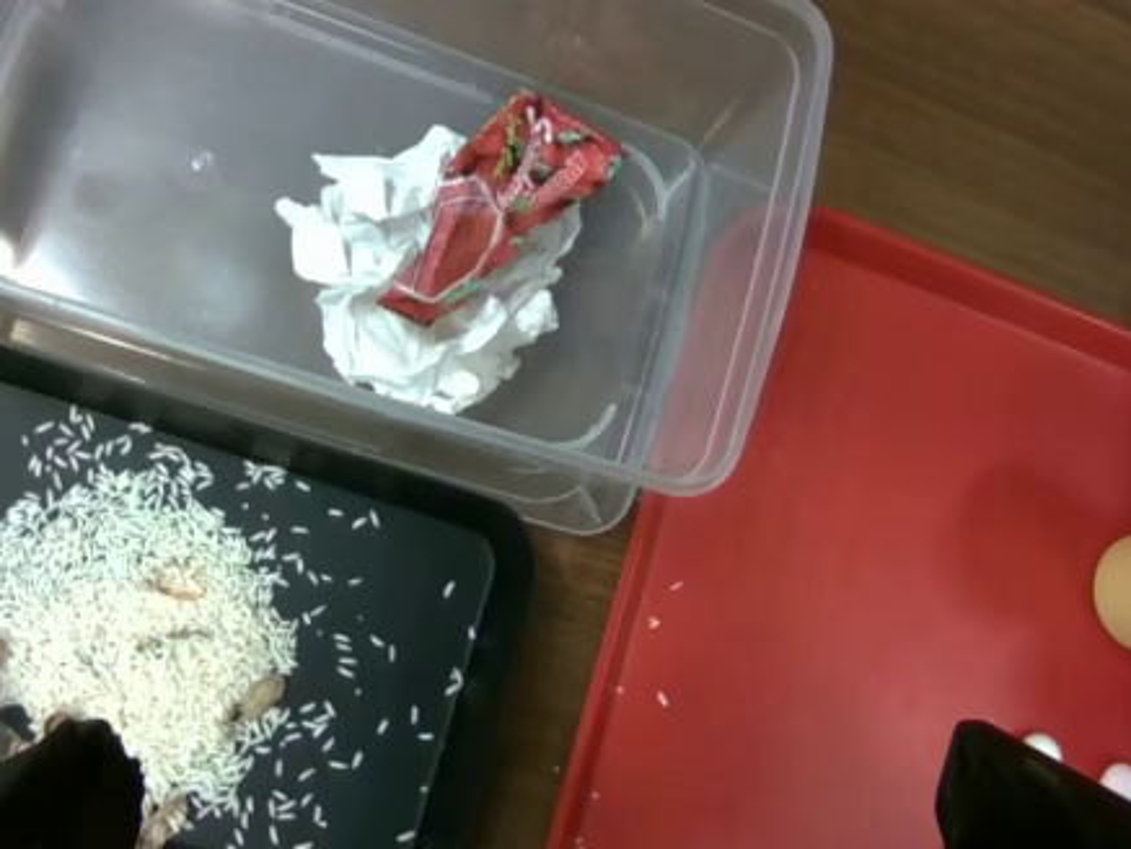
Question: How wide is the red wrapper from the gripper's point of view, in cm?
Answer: Roughly 4.1 centimeters.

